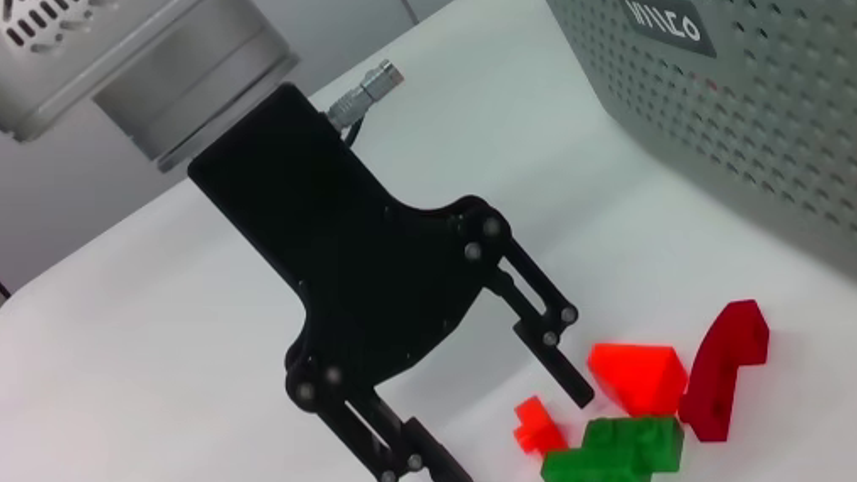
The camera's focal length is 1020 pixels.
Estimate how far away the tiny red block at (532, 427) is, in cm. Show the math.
Real span: about 1.8 cm
Edge pixels: (518, 407), (550, 451)
Span in the image = sqrt((550 - 518)^2 + (451 - 407)^2) = 54 px
Distance = focal length * real span / span in the image = 1020 * 1.8 / 54 = 34.0 cm
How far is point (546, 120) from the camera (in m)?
0.552
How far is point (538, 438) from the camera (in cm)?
35.7
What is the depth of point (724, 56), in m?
0.329
